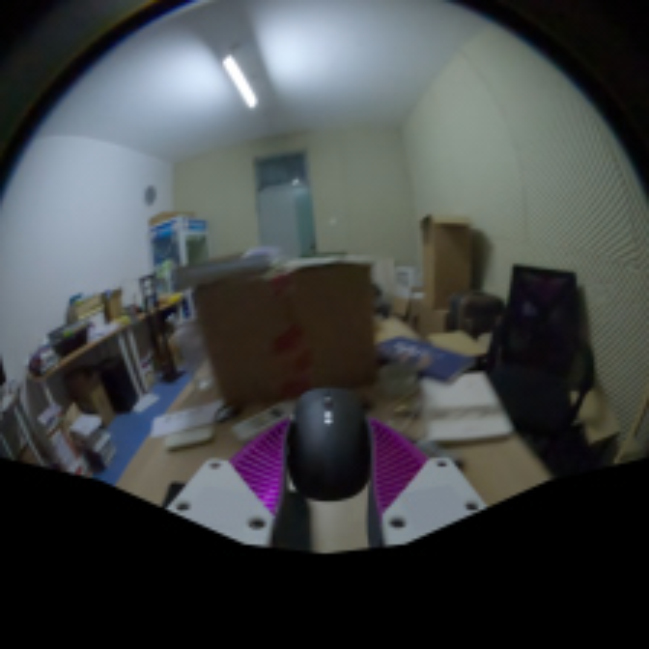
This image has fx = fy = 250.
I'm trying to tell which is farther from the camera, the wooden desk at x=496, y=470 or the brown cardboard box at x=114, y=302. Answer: the brown cardboard box
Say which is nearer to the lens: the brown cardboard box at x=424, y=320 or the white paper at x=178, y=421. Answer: the white paper
